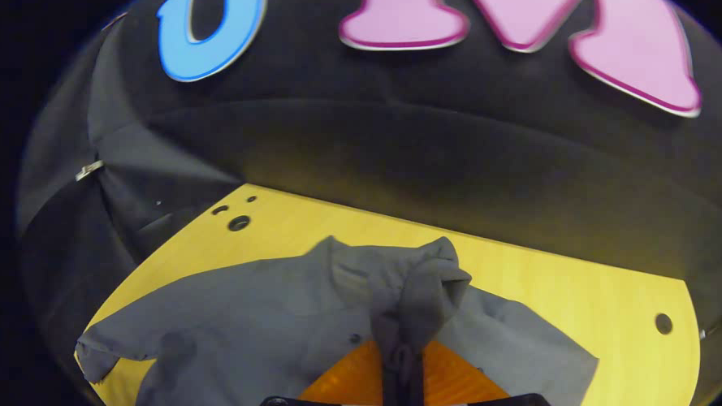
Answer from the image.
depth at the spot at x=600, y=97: 15 cm
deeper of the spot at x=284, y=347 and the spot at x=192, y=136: the spot at x=192, y=136
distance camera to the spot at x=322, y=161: 41 cm
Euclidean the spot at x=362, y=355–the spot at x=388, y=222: 37 cm
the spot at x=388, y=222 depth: 47 cm
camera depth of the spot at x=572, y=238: 30 cm
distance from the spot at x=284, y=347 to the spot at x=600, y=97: 45 cm
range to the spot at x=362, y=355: 11 cm
